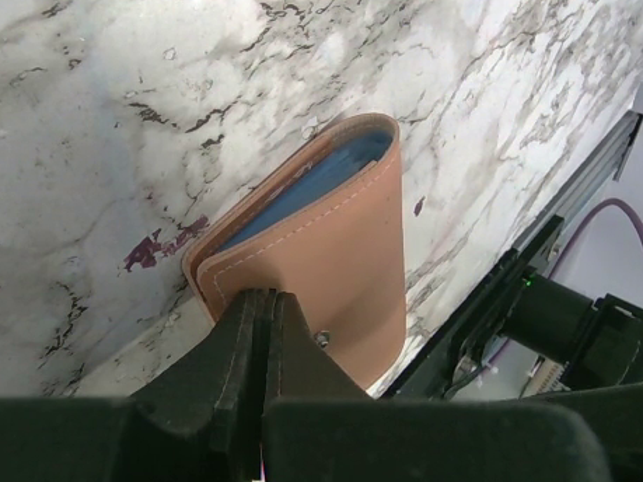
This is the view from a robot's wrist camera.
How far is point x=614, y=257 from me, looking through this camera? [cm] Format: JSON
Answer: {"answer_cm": 75.5}
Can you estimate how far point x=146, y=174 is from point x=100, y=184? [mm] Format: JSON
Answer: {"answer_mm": 12}
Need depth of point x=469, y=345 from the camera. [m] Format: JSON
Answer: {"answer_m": 0.446}
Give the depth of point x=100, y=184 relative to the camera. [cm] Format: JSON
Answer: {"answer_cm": 11.1}
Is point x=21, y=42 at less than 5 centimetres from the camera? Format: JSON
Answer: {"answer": false}
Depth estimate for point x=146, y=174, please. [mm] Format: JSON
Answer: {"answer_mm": 120}
